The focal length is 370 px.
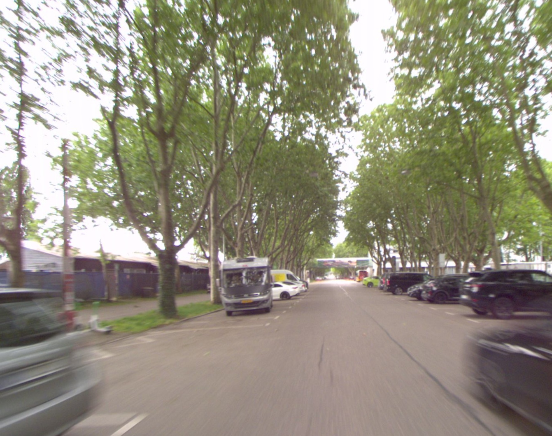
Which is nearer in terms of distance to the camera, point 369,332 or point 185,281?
point 369,332

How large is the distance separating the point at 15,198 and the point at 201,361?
1566 cm

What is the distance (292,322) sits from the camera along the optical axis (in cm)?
1381

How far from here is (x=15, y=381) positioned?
2957 mm

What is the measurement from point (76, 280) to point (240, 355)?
1975cm

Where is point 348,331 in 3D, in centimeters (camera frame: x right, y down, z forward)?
(222, 342, 1078)

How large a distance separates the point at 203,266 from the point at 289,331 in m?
47.8

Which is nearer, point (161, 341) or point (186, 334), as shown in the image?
point (161, 341)

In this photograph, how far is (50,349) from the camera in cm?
351

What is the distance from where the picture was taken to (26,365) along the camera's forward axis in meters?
3.09

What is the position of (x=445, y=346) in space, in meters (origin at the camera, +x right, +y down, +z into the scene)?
(3.95, 2.94, 7.88)

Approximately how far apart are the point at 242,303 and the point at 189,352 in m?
7.68

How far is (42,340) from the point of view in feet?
11.5

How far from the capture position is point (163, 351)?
32.5 ft

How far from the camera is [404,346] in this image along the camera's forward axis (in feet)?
26.7

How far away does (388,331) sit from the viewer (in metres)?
10.3

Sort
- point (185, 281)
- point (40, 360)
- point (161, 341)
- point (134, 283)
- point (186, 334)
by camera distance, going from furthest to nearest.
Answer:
point (185, 281) > point (134, 283) > point (186, 334) > point (161, 341) > point (40, 360)

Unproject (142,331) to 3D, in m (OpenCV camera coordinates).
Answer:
(-4.79, 4.20, 14.12)

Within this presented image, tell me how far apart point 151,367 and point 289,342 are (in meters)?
3.44

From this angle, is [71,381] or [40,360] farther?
[71,381]

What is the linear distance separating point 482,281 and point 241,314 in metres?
11.7

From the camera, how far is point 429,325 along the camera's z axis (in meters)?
11.5

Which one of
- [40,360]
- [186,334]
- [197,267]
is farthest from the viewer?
[197,267]
